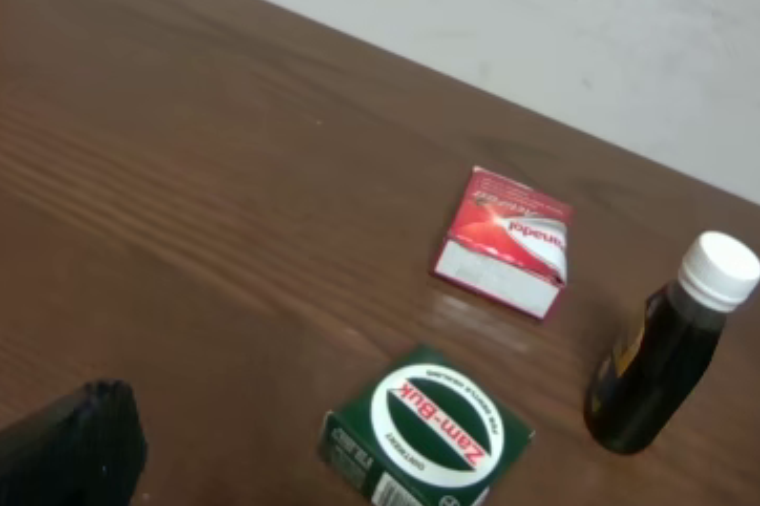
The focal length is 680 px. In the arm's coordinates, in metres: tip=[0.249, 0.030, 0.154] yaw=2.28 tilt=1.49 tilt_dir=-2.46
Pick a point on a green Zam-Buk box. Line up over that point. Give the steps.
Green Zam-Buk box: at (423, 441)
Where the gripper would land: below the picture
Gap right in the picture ~ 0.040 m
Gap up in the picture ~ 0.102 m
Picture right, in the arm's axes = (cos(yaw), sin(yaw)) = (cos(2.28), sin(2.28)) = (-0.651, 0.759)
Picture up, in the arm's axes = (-sin(yaw), cos(yaw)) = (-0.759, -0.651)
Move = gap right * picture right + gap up * picture up = 0.040 * (-0.651, 0.759) + 0.102 * (-0.759, -0.651) = (-0.103, -0.036) m
Goal = tip + move = (0.249, 0.030) + (-0.103, -0.036) = (0.146, -0.006) m
Length of the move = sqrt((-0.103)**2 + (-0.036)**2) = 0.109 m
Lined up already (within 0.02 m)? 0.109 >= 0.02, so no
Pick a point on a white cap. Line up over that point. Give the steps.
White cap: at (721, 265)
Where the gripper would land: below the picture
Gap right in the picture ~ 0.137 m
Gap up in the picture ~ 0.152 m
Picture right, in the arm's axes = (cos(yaw), sin(yaw)) = (cos(2.28), sin(2.28)) = (-0.651, 0.759)
Picture up, in the arm's axes = (-sin(yaw), cos(yaw)) = (-0.759, -0.651)
Move = gap right * picture right + gap up * picture up = 0.137 * (-0.651, 0.759) + 0.152 * (-0.759, -0.651) = (-0.205, 0.005) m
Goal = tip + move = (0.249, 0.030) + (-0.205, 0.005) = (0.044, 0.035) m
Length of the move = sqrt((-0.205)**2 + 0.005**2) = 0.205 m
Lined up already (within 0.02 m)? 0.205 >= 0.02, so no
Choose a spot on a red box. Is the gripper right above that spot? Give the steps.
Red box: at (500, 255)
Where the gripper would land: below the picture
Gap right in the picture ~ 0.078 m
Gap up in the picture ~ 0.226 m
Picture right, in the arm's axes = (cos(yaw), sin(yaw)) = (cos(2.28), sin(2.28)) = (-0.651, 0.759)
Picture up, in the arm's axes = (-sin(yaw), cos(yaw)) = (-0.759, -0.651)
Move = gap right * picture right + gap up * picture up = 0.078 * (-0.651, 0.759) + 0.226 * (-0.759, -0.651) = (-0.222, -0.088) m
Goal = tip + move = (0.249, 0.030) + (-0.222, -0.088) = (0.027, -0.058) m
Length of the move = sqrt((-0.222)**2 + (-0.088)**2) = 0.239 m
Lined up (within 0.02 m)? 0.239 >= 0.02, so no
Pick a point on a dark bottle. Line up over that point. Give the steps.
Dark bottle: at (649, 370)
Where the gripper would land: below the picture
Gap right in the picture ~ 0.136 m
Gap up in the picture ~ 0.146 m
Picture right, in the arm's axes = (cos(yaw), sin(yaw)) = (cos(2.28), sin(2.28)) = (-0.651, 0.759)
Picture up, in the arm's axes = (-sin(yaw), cos(yaw)) = (-0.759, -0.651)
Move = gap right * picture right + gap up * picture up = 0.136 * (-0.651, 0.759) + 0.146 * (-0.759, -0.651) = (-0.199, 0.008) m
Goal = tip + move = (0.249, 0.030) + (-0.199, 0.008) = (0.050, 0.038) m
Length of the move = sqrt((-0.199)**2 + 0.008**2) = 0.199 m
Lined up already (within 0.02 m)? 0.199 >= 0.02, so no
